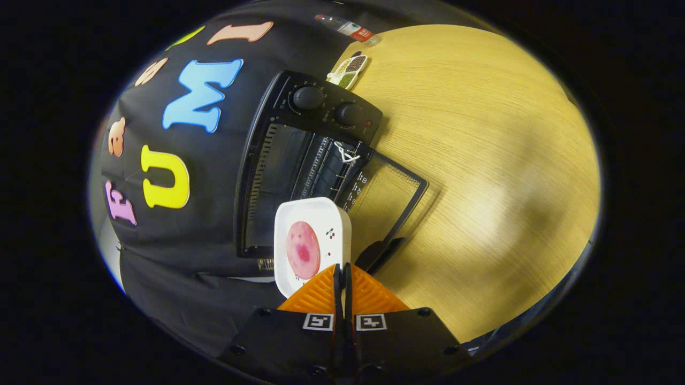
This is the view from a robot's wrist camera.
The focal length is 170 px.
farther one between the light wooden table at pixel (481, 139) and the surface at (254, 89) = surface at (254, 89)
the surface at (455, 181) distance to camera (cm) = 15
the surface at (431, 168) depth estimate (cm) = 17
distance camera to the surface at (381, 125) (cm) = 23
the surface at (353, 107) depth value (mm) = 176
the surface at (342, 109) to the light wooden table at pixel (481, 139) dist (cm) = 16
